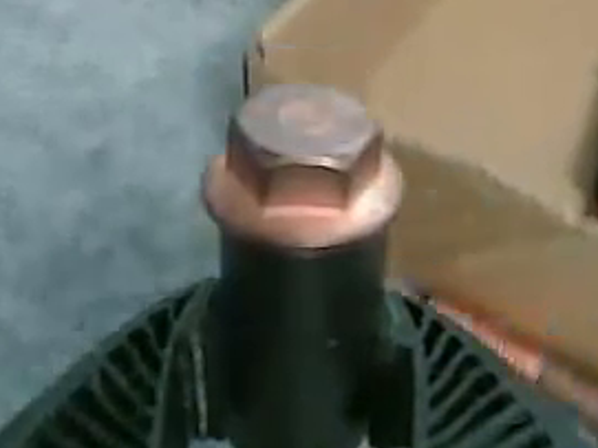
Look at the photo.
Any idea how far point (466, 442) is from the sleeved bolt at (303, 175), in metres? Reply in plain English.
Point (466, 442) and the sleeved bolt at (303, 175) sit about 0.030m from each other.
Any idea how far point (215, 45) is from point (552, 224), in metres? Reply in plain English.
Point (215, 45) and point (552, 224) sit about 0.131m from each other.
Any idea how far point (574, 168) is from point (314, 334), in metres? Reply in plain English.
Point (574, 168) and point (314, 334) sit about 0.169m from each other.
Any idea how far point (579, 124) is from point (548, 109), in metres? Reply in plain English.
Point (579, 124) and point (548, 109) sit about 0.010m from each other.
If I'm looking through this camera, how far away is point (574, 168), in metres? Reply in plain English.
From the viewpoint of this photo, point (574, 168) is 0.261m away.
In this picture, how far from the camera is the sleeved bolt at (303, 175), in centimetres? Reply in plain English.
From the viewpoint of this photo, the sleeved bolt at (303, 175) is 10.0cm away.
